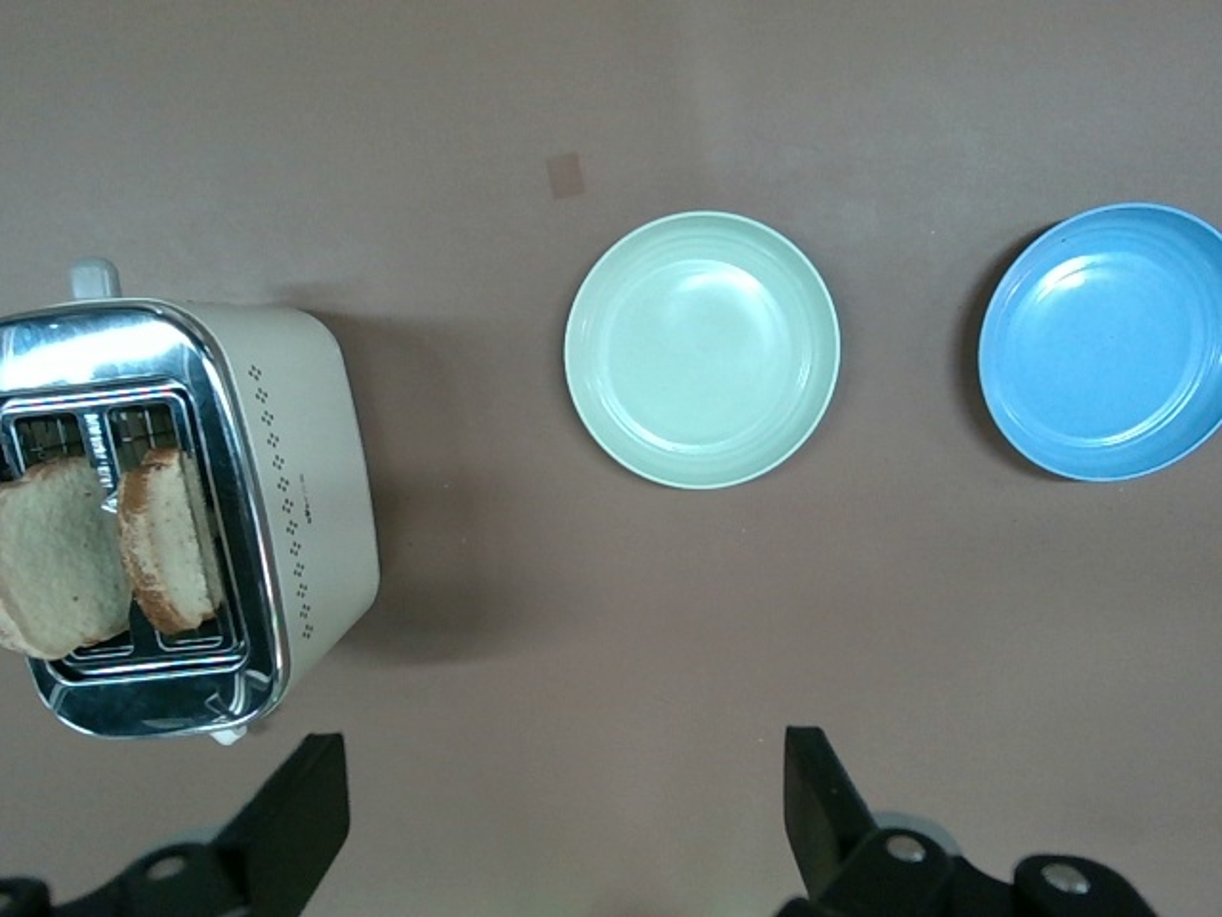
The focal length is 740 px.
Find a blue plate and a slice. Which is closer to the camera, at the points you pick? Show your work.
Blue plate: pixel (1100, 339), depth ~ 53.8 cm
Slice: pixel (65, 593), depth ~ 40.0 cm
Comparison: 40.0 < 53.8
Closer to the camera: slice
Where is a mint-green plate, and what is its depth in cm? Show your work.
Position in the image: (701, 342)
Opposite edges: (702, 213), (702, 488)
Apparent span = 488 - 213 = 275 px
True span ~ 19.8 cm
Distance from the camera = focal length * true span / apparent span = 740 * 19.8 / 275 = 53.3 cm
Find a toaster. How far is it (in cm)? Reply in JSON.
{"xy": [111, 377], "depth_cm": 38.8}
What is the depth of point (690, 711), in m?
0.612
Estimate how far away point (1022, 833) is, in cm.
62.4
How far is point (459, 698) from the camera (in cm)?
61.5
